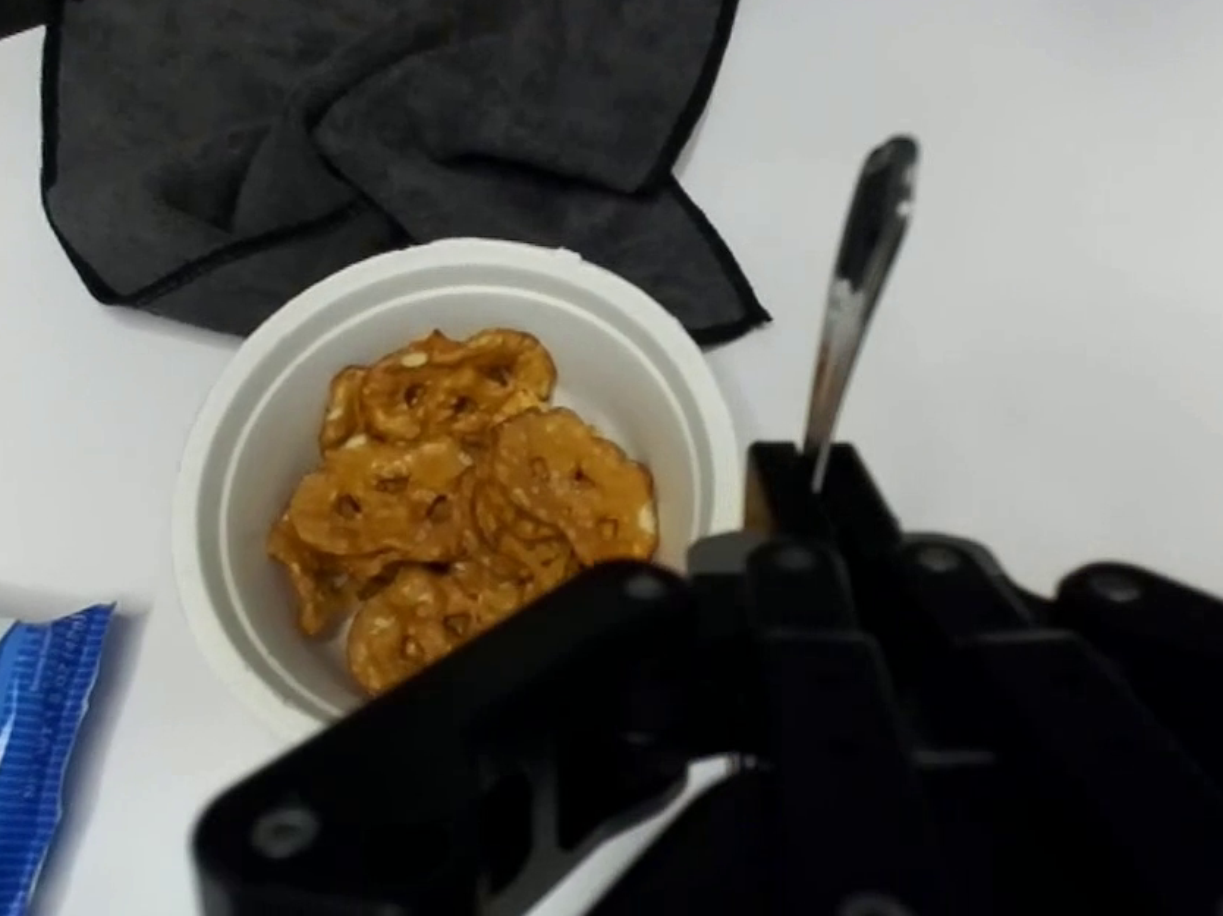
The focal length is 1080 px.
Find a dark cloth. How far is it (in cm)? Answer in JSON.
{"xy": [387, 97], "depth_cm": 38.4}
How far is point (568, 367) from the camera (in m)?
0.34
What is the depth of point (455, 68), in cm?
38.6
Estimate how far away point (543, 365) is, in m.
0.34
